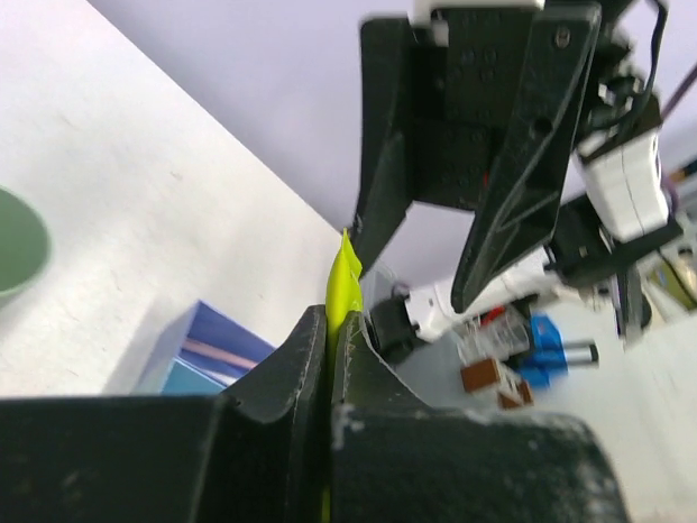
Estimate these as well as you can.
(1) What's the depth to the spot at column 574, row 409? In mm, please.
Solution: 2338
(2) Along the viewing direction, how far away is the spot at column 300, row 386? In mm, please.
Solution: 81
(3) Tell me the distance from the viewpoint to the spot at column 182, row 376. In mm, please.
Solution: 409
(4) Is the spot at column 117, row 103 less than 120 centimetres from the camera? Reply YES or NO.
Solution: YES
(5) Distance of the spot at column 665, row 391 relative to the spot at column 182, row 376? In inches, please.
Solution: 99.0
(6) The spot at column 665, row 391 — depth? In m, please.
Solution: 2.154
